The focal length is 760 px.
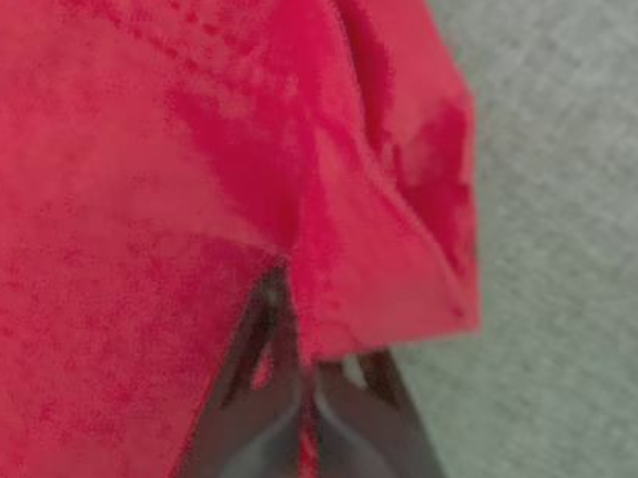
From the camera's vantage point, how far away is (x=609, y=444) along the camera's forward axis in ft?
0.387

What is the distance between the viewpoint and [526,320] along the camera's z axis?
0.363 feet

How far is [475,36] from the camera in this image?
101 mm

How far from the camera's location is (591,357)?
11.4 cm

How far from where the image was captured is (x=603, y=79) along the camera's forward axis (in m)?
0.104

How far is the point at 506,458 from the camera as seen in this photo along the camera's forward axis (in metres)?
0.116

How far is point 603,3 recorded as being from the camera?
10.2cm
